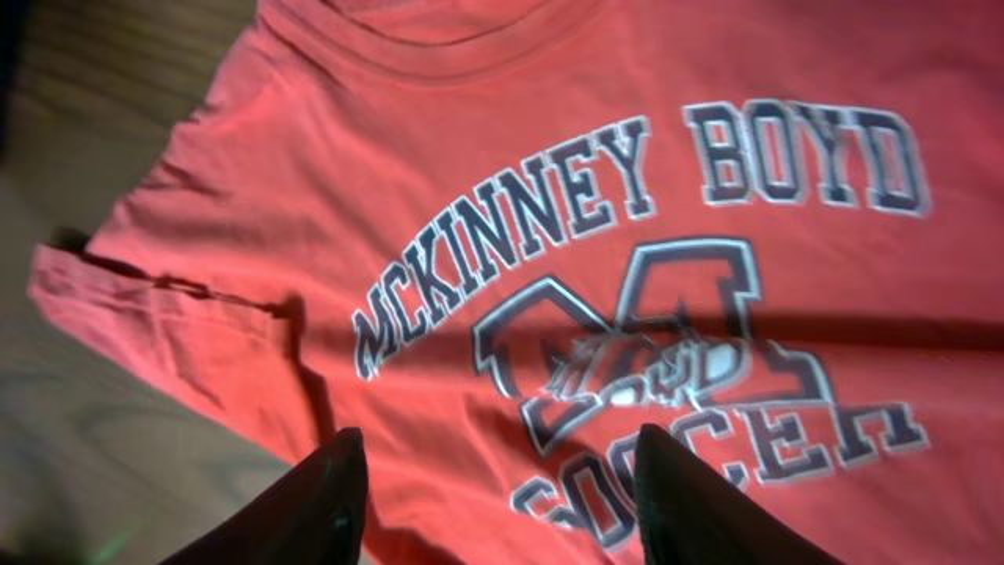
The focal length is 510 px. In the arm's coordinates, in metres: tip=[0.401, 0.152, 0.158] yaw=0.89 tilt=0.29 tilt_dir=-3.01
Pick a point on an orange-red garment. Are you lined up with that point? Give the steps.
Orange-red garment: at (510, 228)
Spot straight below the gripper: (570, 275)
Gap right in the image ~ -0.030 m
Gap up in the image ~ 0.023 m
Image right, in the arm's axes = (cos(yaw), sin(yaw)) = (cos(0.89), sin(0.89)) = (0.629, 0.777)
Image up, in the arm's axes = (-sin(yaw), cos(yaw)) = (-0.777, 0.629)
Move = gap right * image right + gap up * image up = -0.030 * (0.629, 0.777) + 0.023 * (-0.777, 0.629) = (-0.037, -0.009) m
Target = tip + move = (0.401, 0.152) + (-0.037, -0.009) = (0.364, 0.143) m
Distance to move = sqrt((-0.037)**2 + (-0.009)**2) = 0.038 m
Lined up (within 0.02 m)? 0.038 >= 0.02, so no
